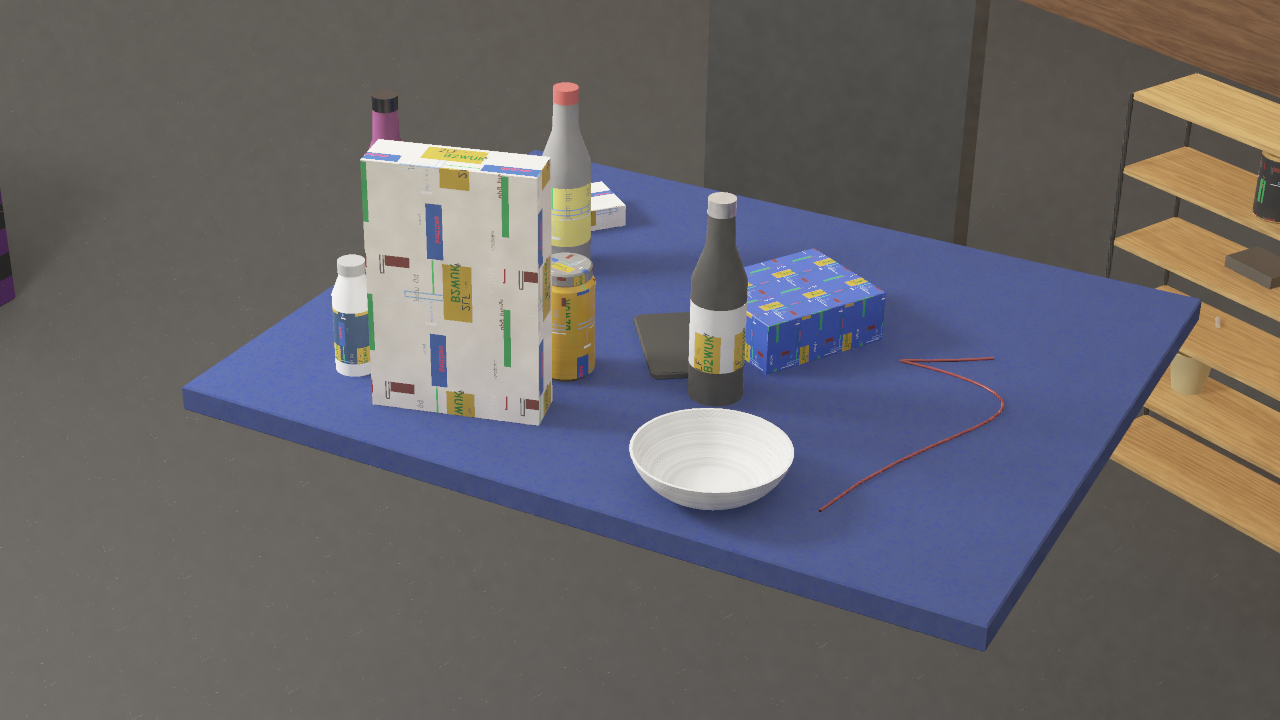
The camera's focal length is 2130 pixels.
Is the point at (674, 688) set back farther from the camera than the point at (742, 371)?
Answer:
Yes
How far off is the box at (459, 280) from whoever took this picture? [meters] Tell me briefly.
Answer:
Around 2.18 meters.
I'd like the distance from the camera to the point at (504, 369). [meters] Tell me briefly.
Answer:
Its depth is about 2.22 meters.
Is it the bottle at (718, 311) or the point at (658, 221) that's closer to the camera? Tell me briefly.
Answer:
The bottle at (718, 311) is closer to the camera.
What's the camera's distance to the point at (1103, 411)? [meters] Tell me briefly.
Answer:
Maybe 2.29 meters.
What is the distance between the box at (459, 280) and the bottle at (718, 311), measured point to point? [meters] Tell me briefly.
Answer:
Roughly 0.27 meters.
Range to the point at (546, 337)? [meters] Tell me briefly.
Answer:
Close to 2.23 meters.
How far does the camera sit from the point at (588, 302)? [meters] Tell me briefly.
Answer:
Approximately 2.29 meters.
